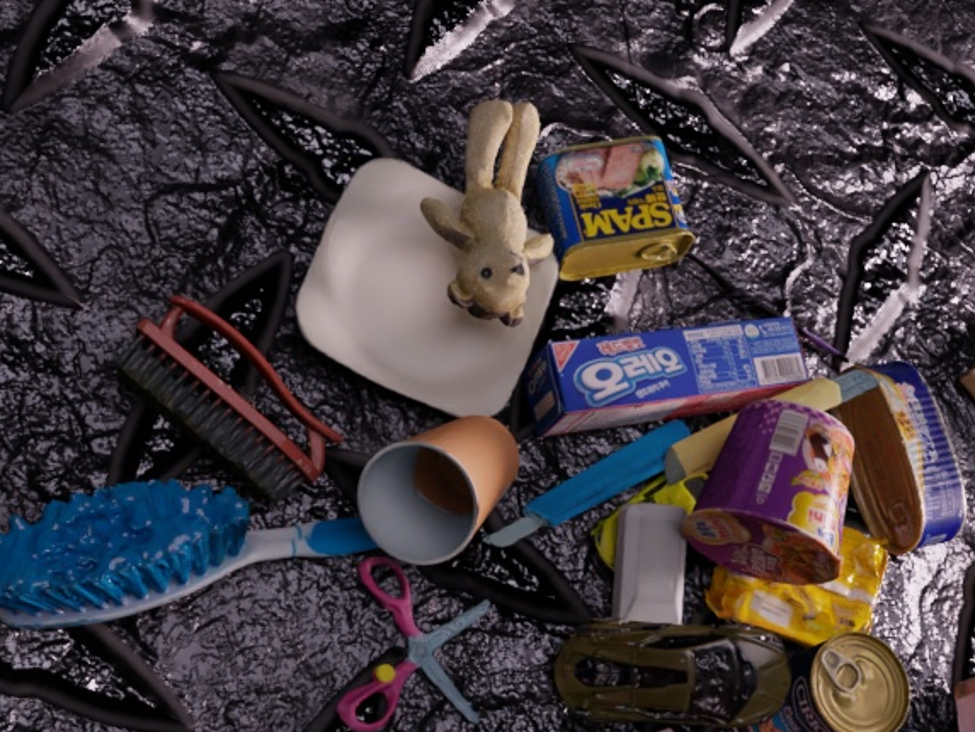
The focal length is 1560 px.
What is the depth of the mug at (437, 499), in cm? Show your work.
Edges: (358, 479), (514, 479)
Physical size across the view ~ 10.0 cm
Apparent size = 514 - 358 = 156 px
Distance = focal length * physical size / apparent size = 1560 * 10.0 / 156 = 100.0 cm
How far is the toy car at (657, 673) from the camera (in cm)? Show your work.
Edges: (552, 670), (792, 679)
Physical size across the view ~ 16.0 cm
Apparent size = sqrt((792 - 552)**2 + (679 - 670)**2) = 240 px
Distance = focal length * physical size / apparent size = 1560 * 16.0 / 240 = 104.0 cm
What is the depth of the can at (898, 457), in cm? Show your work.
Edges: (873, 365), (924, 545)
Physical size across the view ~ 14.2 cm
Apparent size = sqrt((924 - 873)**2 + (545 - 365)**2) = 187 px
Distance = focal length * physical size / apparent size = 1560 * 14.2 / 187 = 118.5 cm
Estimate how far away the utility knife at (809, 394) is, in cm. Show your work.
Edges: (664, 474), (865, 370)
Physical size across the view ~ 16.3 cm
Apparent size = sqrt((865 - 664)**2 + (474 - 370)**2) = 226 px
Distance = focal length * physical size / apparent size = 1560 * 16.3 / 226 = 112.5 cm
